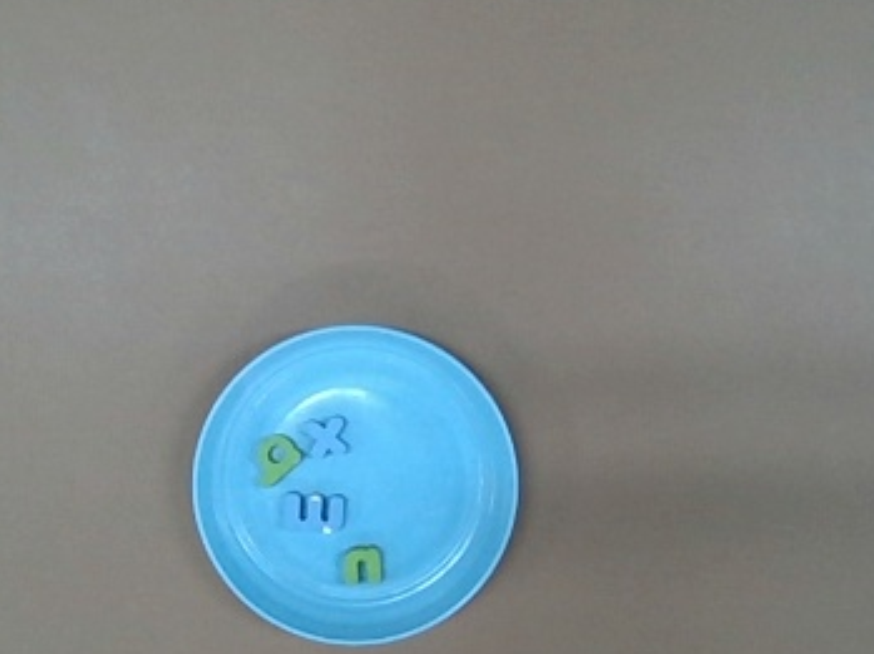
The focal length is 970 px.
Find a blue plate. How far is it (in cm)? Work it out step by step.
Location: (356, 482)
Edge pixels: (194, 484), (517, 484)
Size in pixels = 517 − 194 = 323 px
Physical size ≈ 19.9 cm
Depth = focal length × physical size / size in pixels = 970 × 19.9 / 323 = 59.8 cm
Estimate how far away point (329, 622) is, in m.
0.612
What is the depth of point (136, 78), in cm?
59.5
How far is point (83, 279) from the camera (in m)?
0.605
